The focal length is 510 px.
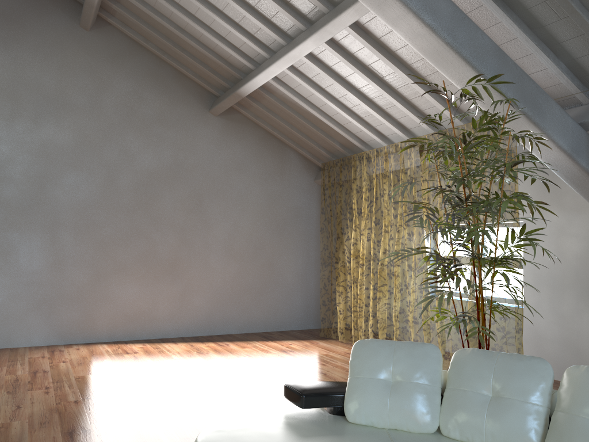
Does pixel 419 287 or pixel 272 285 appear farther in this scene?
pixel 419 287

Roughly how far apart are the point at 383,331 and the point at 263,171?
16.5 m

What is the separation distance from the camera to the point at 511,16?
3.84m

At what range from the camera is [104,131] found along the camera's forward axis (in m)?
6.79

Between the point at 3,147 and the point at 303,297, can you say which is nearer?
the point at 3,147

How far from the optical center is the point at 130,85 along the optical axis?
697 cm

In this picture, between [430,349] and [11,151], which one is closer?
[430,349]

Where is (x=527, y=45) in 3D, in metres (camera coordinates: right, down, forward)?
(1.83, -1.37, 4.00)

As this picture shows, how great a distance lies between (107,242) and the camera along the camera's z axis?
6752 millimetres

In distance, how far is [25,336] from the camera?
20.6ft

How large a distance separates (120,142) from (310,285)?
356 cm

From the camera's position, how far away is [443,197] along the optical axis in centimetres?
383

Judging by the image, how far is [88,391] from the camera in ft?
14.5

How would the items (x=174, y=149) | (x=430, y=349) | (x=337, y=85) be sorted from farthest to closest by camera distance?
1. (x=174, y=149)
2. (x=337, y=85)
3. (x=430, y=349)

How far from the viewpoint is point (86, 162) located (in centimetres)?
667

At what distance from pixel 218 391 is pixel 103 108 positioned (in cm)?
421

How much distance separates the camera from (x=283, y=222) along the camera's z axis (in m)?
7.96

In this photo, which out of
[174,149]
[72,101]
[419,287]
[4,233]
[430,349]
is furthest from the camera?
[419,287]

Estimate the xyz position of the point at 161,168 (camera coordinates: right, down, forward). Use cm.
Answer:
(-186, -73, 712)

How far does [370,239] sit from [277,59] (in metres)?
12.0

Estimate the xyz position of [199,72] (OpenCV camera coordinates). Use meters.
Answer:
(-1.32, -2.05, 7.06)

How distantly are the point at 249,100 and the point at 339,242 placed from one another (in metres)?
18.9

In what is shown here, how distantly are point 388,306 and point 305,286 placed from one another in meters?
8.14
